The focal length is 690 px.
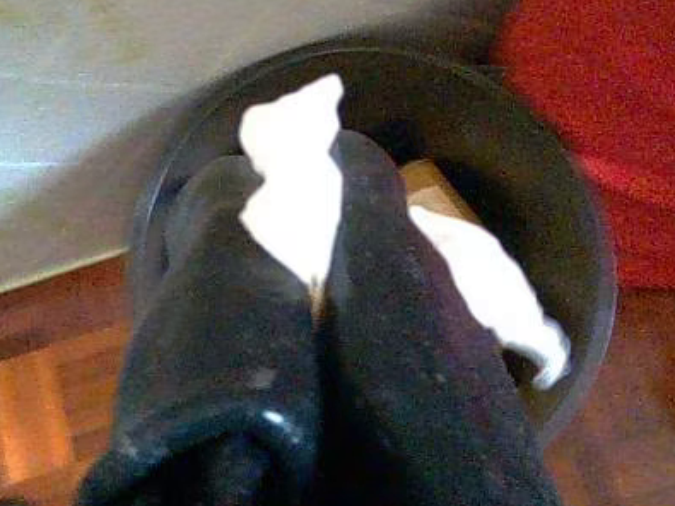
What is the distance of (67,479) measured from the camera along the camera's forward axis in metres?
0.675

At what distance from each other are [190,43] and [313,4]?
79 mm

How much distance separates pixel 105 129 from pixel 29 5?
14.2cm

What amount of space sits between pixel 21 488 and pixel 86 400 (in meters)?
0.108

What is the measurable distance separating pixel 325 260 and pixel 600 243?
39.6cm

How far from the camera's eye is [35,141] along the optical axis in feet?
1.427

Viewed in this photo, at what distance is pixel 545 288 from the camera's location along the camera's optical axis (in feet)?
1.557

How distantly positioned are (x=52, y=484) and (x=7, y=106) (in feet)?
1.434

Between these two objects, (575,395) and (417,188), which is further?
(417,188)

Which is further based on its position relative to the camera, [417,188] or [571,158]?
[417,188]

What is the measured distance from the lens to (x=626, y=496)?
2.242 ft

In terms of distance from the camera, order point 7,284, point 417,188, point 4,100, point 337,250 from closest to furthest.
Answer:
point 337,250
point 4,100
point 417,188
point 7,284

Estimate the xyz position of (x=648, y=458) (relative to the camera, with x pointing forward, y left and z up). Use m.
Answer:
(0.683, -0.287, -0.191)

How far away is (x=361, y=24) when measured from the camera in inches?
18.12

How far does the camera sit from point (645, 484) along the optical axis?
0.682m

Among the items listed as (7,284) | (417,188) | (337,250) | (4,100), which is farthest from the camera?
(7,284)

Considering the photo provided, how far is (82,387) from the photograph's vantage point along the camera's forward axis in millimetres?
688

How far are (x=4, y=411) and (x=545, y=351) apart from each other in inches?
21.52

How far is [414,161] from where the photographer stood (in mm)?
546

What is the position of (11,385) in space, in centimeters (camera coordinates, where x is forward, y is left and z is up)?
(69.4, 33.8, -13.8)

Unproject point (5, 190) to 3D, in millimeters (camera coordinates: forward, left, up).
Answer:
(485, 243, 46)

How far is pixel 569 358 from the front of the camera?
441mm
